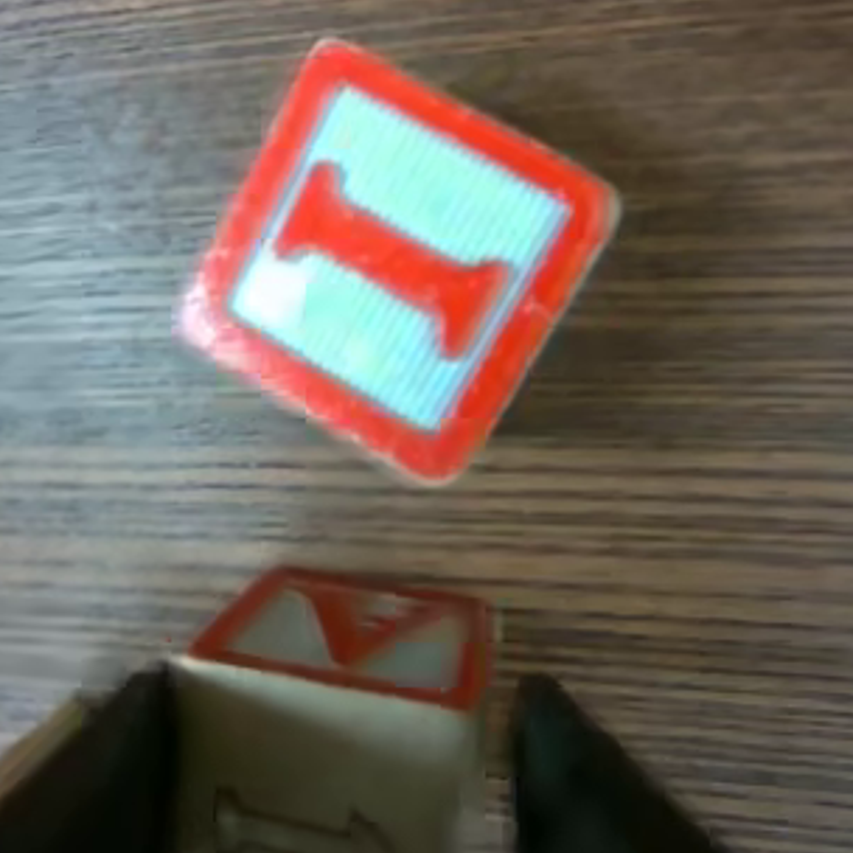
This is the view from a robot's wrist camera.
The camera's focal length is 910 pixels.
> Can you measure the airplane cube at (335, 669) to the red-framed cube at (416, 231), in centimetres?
4.1 centimetres
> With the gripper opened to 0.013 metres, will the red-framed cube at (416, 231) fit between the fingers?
no
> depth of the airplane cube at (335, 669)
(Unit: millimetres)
85 millimetres
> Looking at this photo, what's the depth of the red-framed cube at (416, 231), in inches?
3.1 inches
